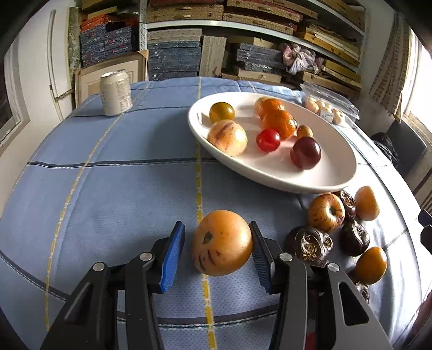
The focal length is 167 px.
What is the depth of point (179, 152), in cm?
20.0
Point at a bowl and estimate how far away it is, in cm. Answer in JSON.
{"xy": [337, 172], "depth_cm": 18.3}
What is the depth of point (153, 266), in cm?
7.3
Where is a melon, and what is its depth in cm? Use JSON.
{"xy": [222, 243], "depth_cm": 9.3}
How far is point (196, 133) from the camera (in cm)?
16.5
